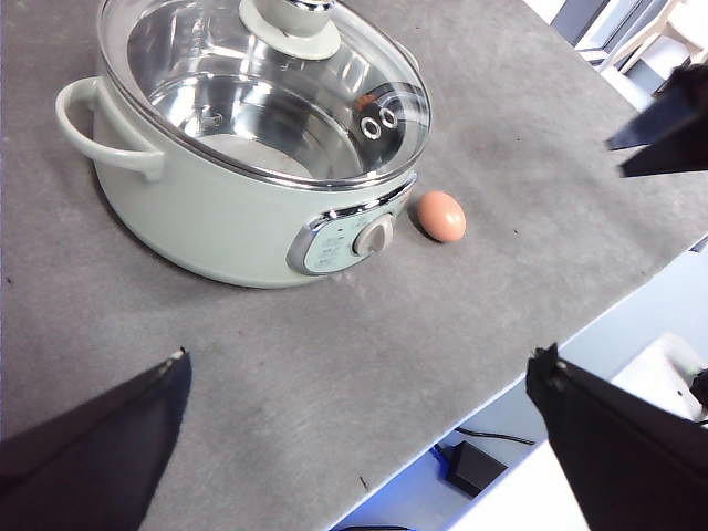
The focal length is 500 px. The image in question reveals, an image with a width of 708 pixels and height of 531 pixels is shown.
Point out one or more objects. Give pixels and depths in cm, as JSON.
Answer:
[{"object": "pot", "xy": [221, 188], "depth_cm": 29.7}]

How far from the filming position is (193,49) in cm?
40.5

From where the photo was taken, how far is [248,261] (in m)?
0.347

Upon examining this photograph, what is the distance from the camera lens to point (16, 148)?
0.408 m

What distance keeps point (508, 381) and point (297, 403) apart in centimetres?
19.6

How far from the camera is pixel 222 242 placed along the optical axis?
33.4 cm

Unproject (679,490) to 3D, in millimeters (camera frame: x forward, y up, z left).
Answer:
(81, -36, -51)

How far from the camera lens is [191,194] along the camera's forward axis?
12.19 inches

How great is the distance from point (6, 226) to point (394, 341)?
0.309 meters

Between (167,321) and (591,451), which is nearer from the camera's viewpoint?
(591,451)

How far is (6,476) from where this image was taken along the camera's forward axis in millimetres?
73

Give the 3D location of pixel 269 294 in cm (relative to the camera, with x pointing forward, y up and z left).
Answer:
(41.1, -2.4, 7.6)

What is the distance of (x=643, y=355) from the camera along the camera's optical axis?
52.9cm

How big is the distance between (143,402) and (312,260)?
244 millimetres

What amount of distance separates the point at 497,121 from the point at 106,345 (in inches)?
22.78

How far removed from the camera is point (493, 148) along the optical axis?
66.6 cm

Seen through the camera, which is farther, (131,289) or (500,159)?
(500,159)

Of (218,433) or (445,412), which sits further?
(445,412)
